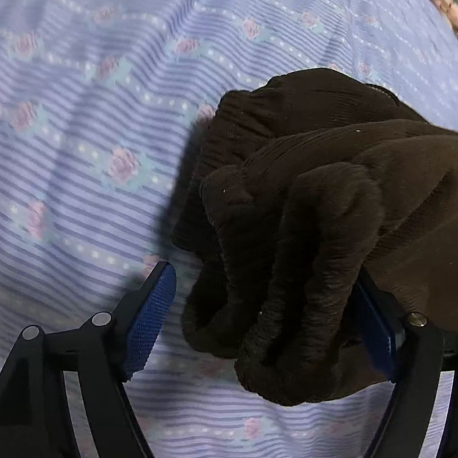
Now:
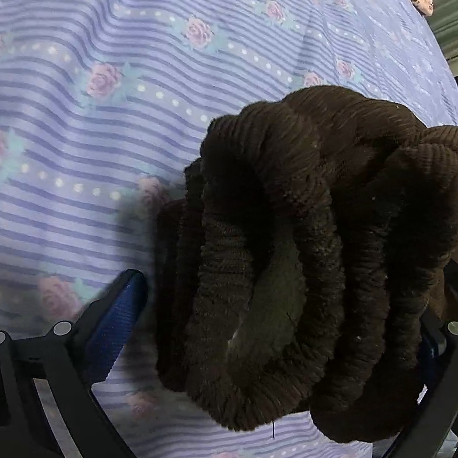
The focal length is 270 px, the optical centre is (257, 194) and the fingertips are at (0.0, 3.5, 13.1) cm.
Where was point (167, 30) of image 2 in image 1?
[230, 23]
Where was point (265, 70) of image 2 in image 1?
[297, 57]
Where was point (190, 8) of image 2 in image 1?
[245, 12]
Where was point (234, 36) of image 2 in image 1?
[276, 33]
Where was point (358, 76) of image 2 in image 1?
[375, 76]
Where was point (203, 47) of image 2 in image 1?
[253, 38]
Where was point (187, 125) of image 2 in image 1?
[236, 82]
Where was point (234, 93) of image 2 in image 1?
[272, 68]
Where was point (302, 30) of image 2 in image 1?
[329, 35]
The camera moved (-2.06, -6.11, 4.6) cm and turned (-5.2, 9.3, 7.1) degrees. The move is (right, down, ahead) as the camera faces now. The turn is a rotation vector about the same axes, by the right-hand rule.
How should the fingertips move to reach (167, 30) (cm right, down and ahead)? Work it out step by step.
Match in image 1: (230, 23)
Lens distortion: too large to triangulate
Depth ≈ 11.9 cm
Right of the camera ≈ -4.8 cm
Down from the camera ≈ -8.8 cm
Offset = (right, down, depth) − fingertips = (-4.8, -8.8, 11.9) − (0.0, 3.5, 13.1) = (-4.8, -12.3, -1.2) cm
Between the fingers? no
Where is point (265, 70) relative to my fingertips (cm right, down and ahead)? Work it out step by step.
Match in image 1: (297, 57)
Lens distortion: too large to triangulate
Depth ≈ 15.1 cm
Right of the camera ≈ 0.5 cm
Down from the camera ≈ -7.6 cm
Offset = (right, down, depth) − fingertips = (0.5, -7.6, 15.1) − (0.0, 3.5, 13.1) = (0.5, -11.1, 2.0) cm
Between the fingers? no
